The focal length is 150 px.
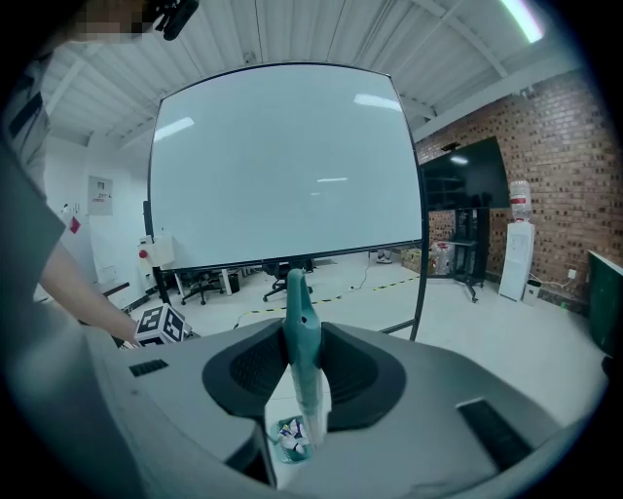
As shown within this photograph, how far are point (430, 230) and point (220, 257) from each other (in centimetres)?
325.1

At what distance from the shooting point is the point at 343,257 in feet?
11.61

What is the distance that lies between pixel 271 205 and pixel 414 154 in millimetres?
650

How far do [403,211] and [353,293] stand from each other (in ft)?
4.75

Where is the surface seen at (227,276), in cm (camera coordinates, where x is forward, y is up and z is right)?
(201.6, -42.4, -118.8)

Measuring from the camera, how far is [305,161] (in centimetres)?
46.5

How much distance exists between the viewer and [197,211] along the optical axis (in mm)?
453

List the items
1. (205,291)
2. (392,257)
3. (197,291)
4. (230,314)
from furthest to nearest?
(392,257) > (205,291) > (197,291) > (230,314)

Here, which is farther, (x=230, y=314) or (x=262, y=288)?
(x=262, y=288)

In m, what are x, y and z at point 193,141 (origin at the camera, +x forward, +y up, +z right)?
(0.403, 0.407, -0.436)

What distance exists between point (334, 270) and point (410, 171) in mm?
2353

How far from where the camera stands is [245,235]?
48.7cm

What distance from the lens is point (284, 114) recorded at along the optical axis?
1.399 ft

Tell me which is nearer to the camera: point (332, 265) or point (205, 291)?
point (205, 291)

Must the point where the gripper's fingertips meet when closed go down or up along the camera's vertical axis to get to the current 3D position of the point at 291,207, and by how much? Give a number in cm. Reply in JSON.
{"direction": "up", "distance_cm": 19.2}

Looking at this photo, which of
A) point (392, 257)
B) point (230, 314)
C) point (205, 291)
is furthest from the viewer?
point (392, 257)

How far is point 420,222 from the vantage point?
0.55 metres

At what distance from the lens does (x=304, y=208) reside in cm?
49.2

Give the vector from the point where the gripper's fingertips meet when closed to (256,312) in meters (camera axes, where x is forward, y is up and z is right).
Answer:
(1.461, -0.691, -0.576)

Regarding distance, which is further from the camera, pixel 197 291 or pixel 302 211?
pixel 197 291

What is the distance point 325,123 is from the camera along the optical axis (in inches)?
17.58

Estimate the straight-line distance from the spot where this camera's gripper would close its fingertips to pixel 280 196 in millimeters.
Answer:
443

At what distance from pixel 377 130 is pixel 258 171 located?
1.633 ft

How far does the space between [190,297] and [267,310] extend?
1498mm

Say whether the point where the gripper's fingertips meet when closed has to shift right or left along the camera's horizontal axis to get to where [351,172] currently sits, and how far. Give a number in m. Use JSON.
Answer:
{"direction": "right", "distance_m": 0.170}

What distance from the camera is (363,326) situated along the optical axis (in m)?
1.17

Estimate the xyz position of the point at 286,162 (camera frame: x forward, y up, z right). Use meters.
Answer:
(0.460, 0.293, -0.070)
